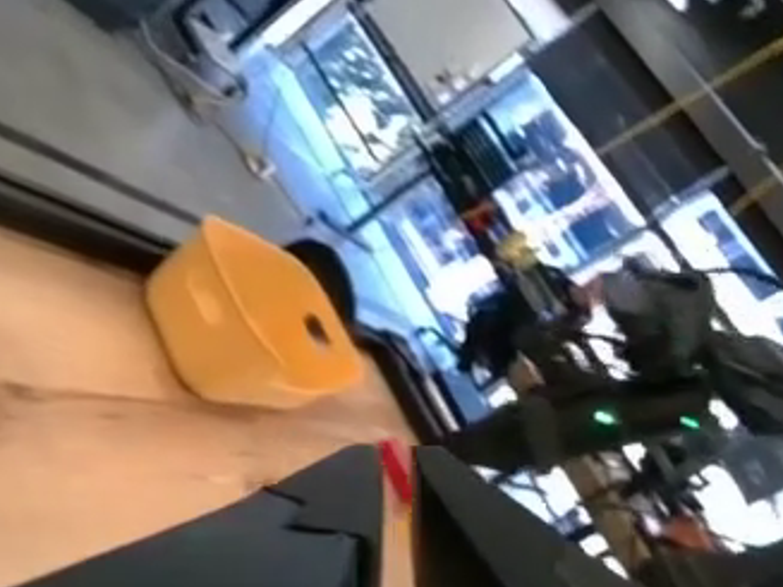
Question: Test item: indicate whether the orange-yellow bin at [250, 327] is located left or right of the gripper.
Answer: Left

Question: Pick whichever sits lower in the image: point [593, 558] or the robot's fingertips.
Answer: Point [593, 558]

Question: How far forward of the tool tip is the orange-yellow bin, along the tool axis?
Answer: Roughly 0.305 meters

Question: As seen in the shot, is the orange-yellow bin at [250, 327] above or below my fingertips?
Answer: Above

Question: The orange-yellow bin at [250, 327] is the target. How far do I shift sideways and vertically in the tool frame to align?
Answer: Left by 0.051 meters, then down by 0.078 meters

